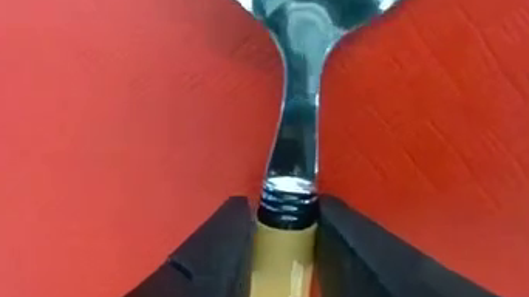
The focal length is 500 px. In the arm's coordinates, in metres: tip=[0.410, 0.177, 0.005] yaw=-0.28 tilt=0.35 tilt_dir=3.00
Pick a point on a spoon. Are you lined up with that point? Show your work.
Spoon: at (310, 34)
Going straight down, the gripper lands at: (283, 215)
Offset right in the image ≈ 0.003 m
Offset up in the image ≈ 0.039 m
Image right, in the arm's axes = (cos(yaw), sin(yaw)) = (cos(-0.28), sin(-0.28)) = (0.961, -0.276)
Image up, in the arm's axes = (-sin(yaw), cos(yaw)) = (0.276, 0.961)
Move = offset right · image right + offset up · image up = 0.003 · (0.961, -0.276) + 0.039 · (0.276, 0.961) = (0.014, 0.037) m
Target = tip + move = (0.410, 0.177) + (0.014, 0.037) = (0.424, 0.214) m
Distance to move = √(0.014² + 0.037²) = 0.040 m
Lined up (within 0.02 m)? 0.040 ≥ 0.02, so no
